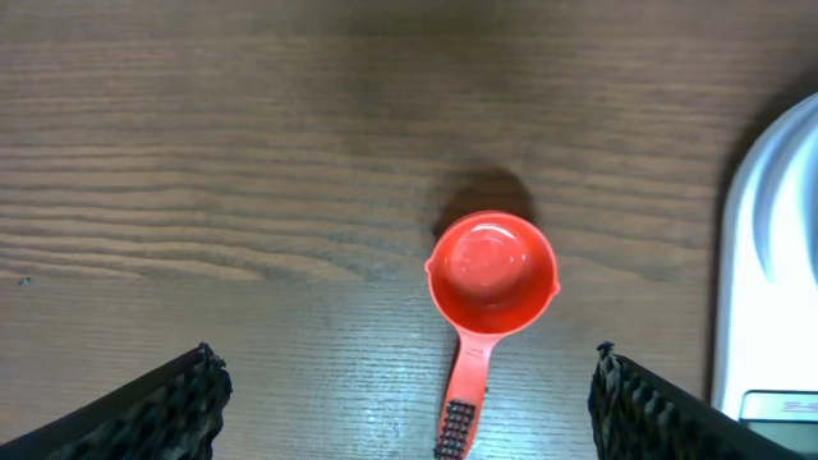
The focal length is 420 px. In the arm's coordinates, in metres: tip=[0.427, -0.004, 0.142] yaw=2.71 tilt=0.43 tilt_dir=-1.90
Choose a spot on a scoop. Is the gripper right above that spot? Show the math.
Scoop: at (492, 261)
Going straight down, the gripper lands at: (422, 280)
Gap right in the image ≈ 0.038 m
Gap up in the image ≈ 0.013 m
Image right, in the arm's axes = (cos(yaw), sin(yaw)) = (cos(2.71), sin(2.71)) = (-0.908, 0.418)
Image up, in the arm's axes = (-sin(yaw), cos(yaw)) = (-0.418, -0.908)
Move = gap right × image right + gap up × image up = 0.038 × (-0.908, 0.418) + 0.013 × (-0.418, -0.908) = (-0.040, 0.004) m
New position = tip + move = (0.427, -0.004) + (-0.040, 0.004) = (0.387, 0.000) m
Distance to move = √((-0.040)² + 0.004²) = 0.040 m
Lined up (within 0.02 m)? 0.040 ≥ 0.02, so no
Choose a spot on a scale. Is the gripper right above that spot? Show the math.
Scale: at (764, 369)
Going straight down, the gripper lands at: (422, 280)
Gap right in the image ≈ 0.178 m
Gap up in the image ≈ -0.040 m
Image right, in the arm's axes = (cos(yaw), sin(yaw)) = (cos(2.71), sin(2.71)) = (-0.908, 0.418)
Image up, in the arm's axes = (-sin(yaw), cos(yaw)) = (-0.418, -0.908)
Move = gap right × image right + gap up × image up = 0.178 × (-0.908, 0.418) + (-0.040) × (-0.418, -0.908) = (-0.145, 0.111) m
New position = tip + move = (0.427, -0.004) + (-0.145, 0.111) = (0.282, 0.107) m
Distance to move = √((-0.145)² + 0.111²) = 0.183 m
Lined up (within 0.02 m)? 0.183 ≥ 0.02, so no
